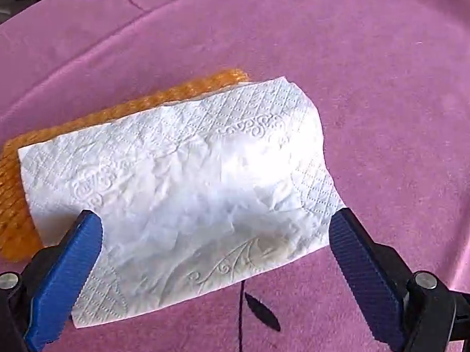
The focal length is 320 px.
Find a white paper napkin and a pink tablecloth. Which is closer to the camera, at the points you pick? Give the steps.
White paper napkin: at (184, 184), depth ≈ 12.7 cm
Pink tablecloth: at (397, 59), depth ≈ 19.8 cm
Compare the depths: 12.7 < 19.8
Closer: white paper napkin
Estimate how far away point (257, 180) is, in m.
0.14
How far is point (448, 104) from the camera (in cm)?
16.8
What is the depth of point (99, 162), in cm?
12.4
